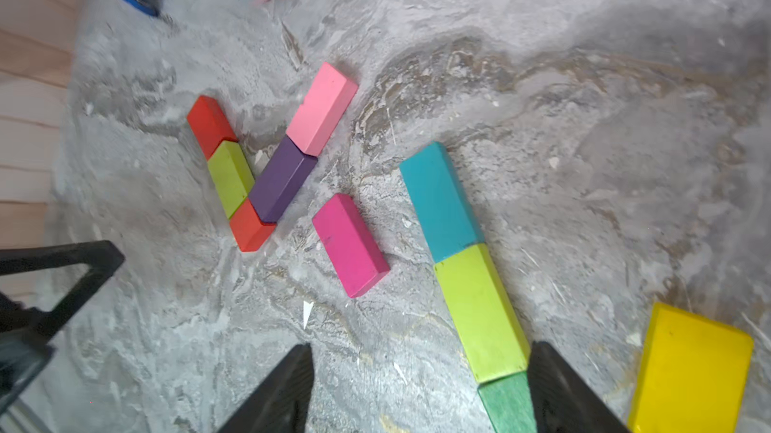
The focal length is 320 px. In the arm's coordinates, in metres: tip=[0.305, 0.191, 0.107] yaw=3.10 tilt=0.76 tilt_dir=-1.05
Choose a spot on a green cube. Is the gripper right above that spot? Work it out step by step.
Green cube: at (509, 414)
Where the gripper would land: (495, 309)
Gap right in the picture ≈ 0.005 m
Gap up in the picture ≈ -0.046 m
Picture right, in the arm's axes = (cos(yaw), sin(yaw)) = (cos(3.10), sin(3.10)) = (-0.999, 0.042)
Picture up, in the arm's axes = (-sin(yaw), cos(yaw)) = (-0.042, -0.999)
Move = gap right × picture right + gap up × picture up = 0.005 × (-0.999, 0.042) + (-0.046) × (-0.042, -0.999) = (-0.003, 0.046) m
Target = tip + move = (0.305, 0.191) + (-0.003, 0.046) = (0.302, 0.237) m
Length of the move = √((-0.003)² + 0.046²) = 0.046 m
Lined up (within 0.02 m)? 0.046 ≥ 0.02, so no
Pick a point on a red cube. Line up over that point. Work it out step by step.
Red cube: at (250, 227)
Where the gripper would land: (495, 309)
Gap right in the picture ≈ -0.194 m
Gap up in the picture ≈ 0.039 m
Picture right, in the arm's axes = (cos(yaw), sin(yaw)) = (cos(3.10), sin(3.10)) = (-0.999, 0.042)
Picture up, in the arm's axes = (-sin(yaw), cos(yaw)) = (-0.042, -0.999)
Move = gap right × picture right + gap up × picture up = -0.194 × (-0.999, 0.042) + 0.039 × (-0.042, -0.999) = (0.192, -0.047) m
Target = tip + move = (0.305, 0.191) + (0.192, -0.047) = (0.497, 0.144) m
Length of the move = √(0.192² + (-0.047)²) = 0.198 m
Lined up before moving (within 0.02 m)? 0.198 ≥ 0.02, so no
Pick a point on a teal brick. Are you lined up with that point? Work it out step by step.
Teal brick: at (439, 200)
Where the gripper would land: (495, 309)
Gap right in the picture ≈ -0.030 m
Gap up in the picture ≈ 0.054 m
Picture right, in the arm's axes = (cos(yaw), sin(yaw)) = (cos(3.10), sin(3.10)) = (-0.999, 0.042)
Picture up, in the arm's axes = (-sin(yaw), cos(yaw)) = (-0.042, -0.999)
Move = gap right × picture right + gap up × picture up = -0.030 × (-0.999, 0.042) + 0.054 × (-0.042, -0.999) = (0.028, -0.055) m
Target = tip + move = (0.305, 0.191) + (0.028, -0.055) = (0.333, 0.136) m
Length of the move = √(0.028² + (-0.055)²) = 0.062 m
Lined up (within 0.02 m)? 0.062 ≥ 0.02, so no
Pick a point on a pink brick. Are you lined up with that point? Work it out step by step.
Pink brick: at (322, 106)
Where the gripper would land: (495, 309)
Gap right in the picture ≈ -0.122 m
Gap up in the picture ≈ 0.121 m
Picture right, in the arm's axes = (cos(yaw), sin(yaw)) = (cos(3.10), sin(3.10)) = (-0.999, 0.042)
Picture up, in the arm's axes = (-sin(yaw), cos(yaw)) = (-0.042, -0.999)
Move = gap right × picture right + gap up × picture up = -0.122 × (-0.999, 0.042) + 0.121 × (-0.042, -0.999) = (0.117, -0.126) m
Target = tip + move = (0.305, 0.191) + (0.117, -0.126) = (0.422, 0.065) m
Length of the move = √(0.117² + (-0.126)²) = 0.172 m
Lined up (within 0.02 m)? 0.172 ≥ 0.02, so no
